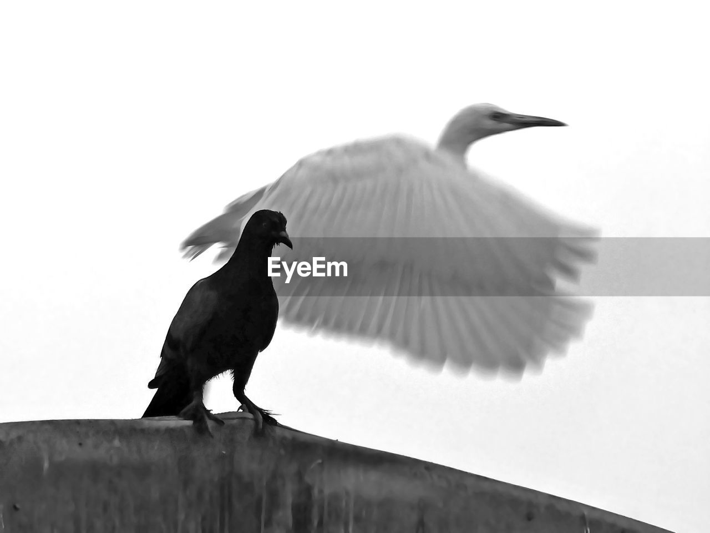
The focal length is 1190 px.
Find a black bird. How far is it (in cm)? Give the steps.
Pixel: (222, 329)
Edge pixels: (181, 416), (277, 214)
Size in pixels = √((277 - 181)² + (416 - 214)²) = 224 px
True size ≈ 26.0 cm
Distance = focal length × true size / size in pixels = 1190 × 26.0 / 224 = 138.1 cm
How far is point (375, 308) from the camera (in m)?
1.859
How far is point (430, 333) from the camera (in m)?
1.804
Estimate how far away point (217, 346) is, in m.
1.368
